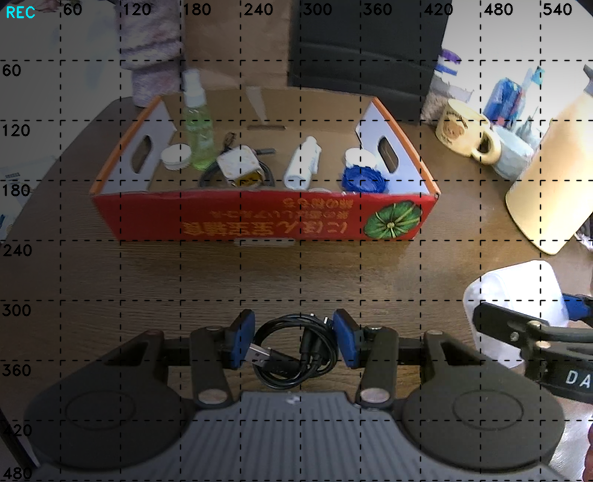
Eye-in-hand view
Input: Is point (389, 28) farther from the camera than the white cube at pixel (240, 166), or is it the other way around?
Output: Point (389, 28).
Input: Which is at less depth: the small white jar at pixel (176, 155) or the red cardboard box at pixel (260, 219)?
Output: The red cardboard box.
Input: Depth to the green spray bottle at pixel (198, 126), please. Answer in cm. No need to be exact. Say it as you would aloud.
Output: Twenty-eight centimetres.
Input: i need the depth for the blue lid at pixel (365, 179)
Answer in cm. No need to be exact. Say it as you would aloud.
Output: Thirty-two centimetres.
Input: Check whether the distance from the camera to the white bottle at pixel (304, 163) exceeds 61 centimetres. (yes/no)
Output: No.
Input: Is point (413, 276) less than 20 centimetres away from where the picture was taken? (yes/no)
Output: No.
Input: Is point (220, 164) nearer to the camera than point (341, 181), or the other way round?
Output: Point (220, 164).
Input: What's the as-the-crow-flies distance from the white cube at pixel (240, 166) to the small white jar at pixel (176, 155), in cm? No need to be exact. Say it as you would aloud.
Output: Eleven centimetres.
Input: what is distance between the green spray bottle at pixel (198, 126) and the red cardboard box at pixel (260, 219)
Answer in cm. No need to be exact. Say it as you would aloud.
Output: Fourteen centimetres.
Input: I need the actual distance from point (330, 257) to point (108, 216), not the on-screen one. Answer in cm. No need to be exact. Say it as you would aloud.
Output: Twenty-two centimetres.
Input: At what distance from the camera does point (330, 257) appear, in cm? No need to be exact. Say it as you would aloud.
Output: Twenty-seven centimetres.
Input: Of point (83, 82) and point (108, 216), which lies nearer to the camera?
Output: Point (108, 216).
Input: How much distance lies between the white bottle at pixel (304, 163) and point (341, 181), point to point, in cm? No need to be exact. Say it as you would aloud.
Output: Six centimetres.
